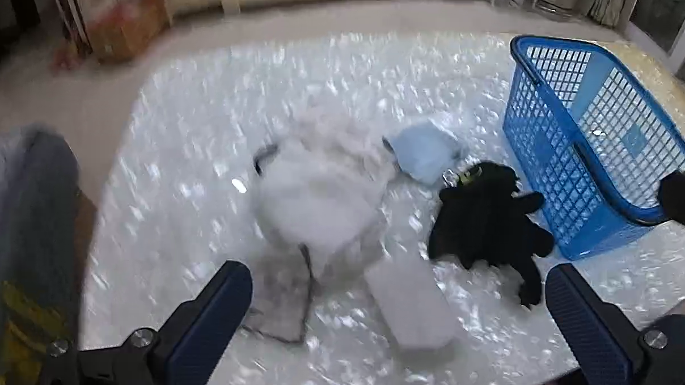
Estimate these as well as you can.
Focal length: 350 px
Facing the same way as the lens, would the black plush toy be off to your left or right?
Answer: right
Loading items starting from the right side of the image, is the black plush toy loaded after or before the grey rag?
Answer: before
